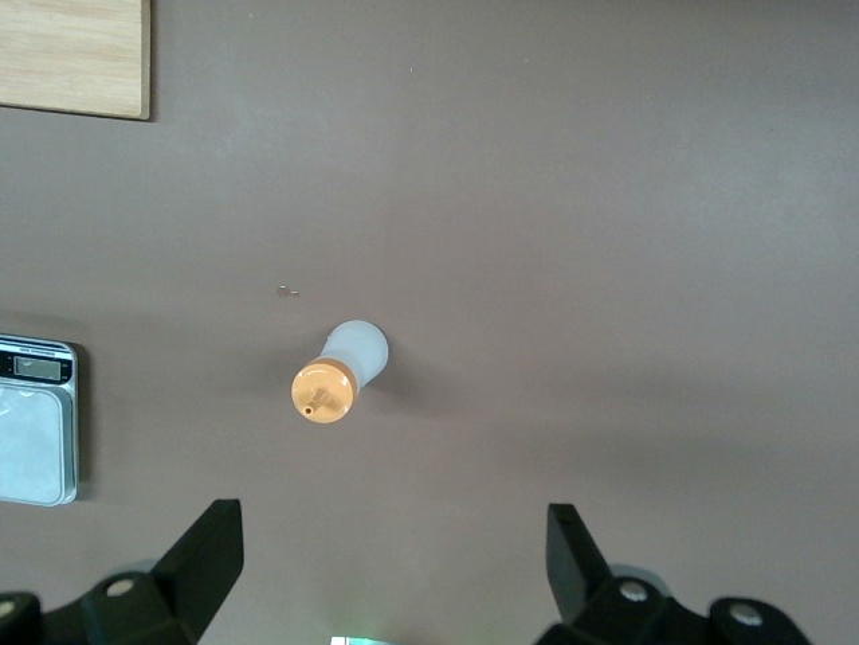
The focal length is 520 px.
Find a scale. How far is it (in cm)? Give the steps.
Location: (34, 419)
Edge pixels: (39, 339), (39, 504)
Apparent size = 504 - 339 = 165 px
Actual size ≈ 19.8 cm
Distance from the camera = focal length * actual size / apparent size = 520 * 19.8 / 165 = 62.4 cm
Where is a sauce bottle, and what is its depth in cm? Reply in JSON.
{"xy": [340, 370], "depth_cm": 43.7}
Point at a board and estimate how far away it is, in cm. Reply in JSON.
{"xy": [75, 57], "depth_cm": 53.5}
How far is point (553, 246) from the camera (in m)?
0.56
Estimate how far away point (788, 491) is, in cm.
60.3
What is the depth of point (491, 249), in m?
0.57
